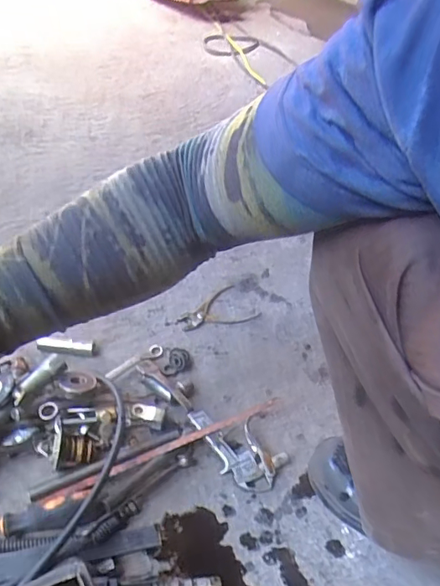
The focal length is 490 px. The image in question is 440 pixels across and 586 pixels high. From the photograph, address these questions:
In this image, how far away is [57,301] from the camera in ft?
1.04

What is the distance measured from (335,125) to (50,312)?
0.20 metres

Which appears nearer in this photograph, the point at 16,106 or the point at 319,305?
the point at 319,305

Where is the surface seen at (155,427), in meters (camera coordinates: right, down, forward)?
(-0.081, 0.169, 0.612)

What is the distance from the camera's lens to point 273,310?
0.79 metres

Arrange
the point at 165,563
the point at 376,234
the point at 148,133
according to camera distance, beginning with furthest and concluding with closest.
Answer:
the point at 148,133 > the point at 165,563 > the point at 376,234

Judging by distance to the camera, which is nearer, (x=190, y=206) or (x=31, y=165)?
(x=190, y=206)

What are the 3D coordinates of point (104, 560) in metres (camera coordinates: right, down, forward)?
(-0.116, 0.269, 0.485)

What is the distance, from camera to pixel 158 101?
52.56 inches

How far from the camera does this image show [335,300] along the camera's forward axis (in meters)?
0.31

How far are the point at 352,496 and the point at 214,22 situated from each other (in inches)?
69.72

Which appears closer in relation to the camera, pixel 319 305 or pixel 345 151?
pixel 345 151

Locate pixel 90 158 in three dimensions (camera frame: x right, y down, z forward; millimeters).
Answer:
(-287, -298, 1109)

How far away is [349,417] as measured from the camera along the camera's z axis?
15.92 inches

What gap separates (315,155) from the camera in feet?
0.82

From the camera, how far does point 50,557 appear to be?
457mm

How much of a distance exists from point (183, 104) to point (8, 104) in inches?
17.83

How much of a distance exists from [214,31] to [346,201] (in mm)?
1768

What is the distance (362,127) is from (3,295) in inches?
8.76

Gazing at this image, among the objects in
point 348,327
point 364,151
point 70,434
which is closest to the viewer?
point 364,151

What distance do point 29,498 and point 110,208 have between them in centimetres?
37.2

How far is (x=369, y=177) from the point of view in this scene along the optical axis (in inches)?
9.45

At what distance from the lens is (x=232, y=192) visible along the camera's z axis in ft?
0.99
